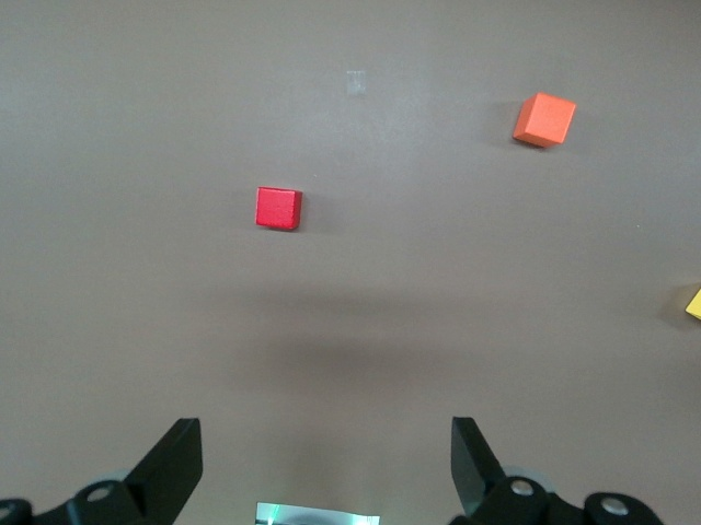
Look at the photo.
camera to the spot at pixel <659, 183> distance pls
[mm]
About 563 millimetres
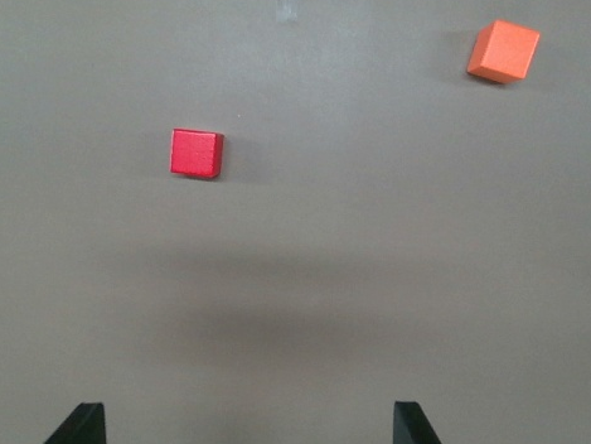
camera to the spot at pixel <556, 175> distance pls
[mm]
About 586 millimetres
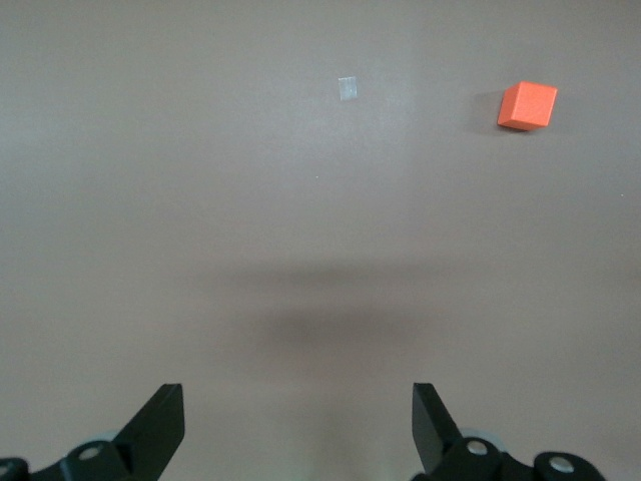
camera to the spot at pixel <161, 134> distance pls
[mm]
About 567 millimetres
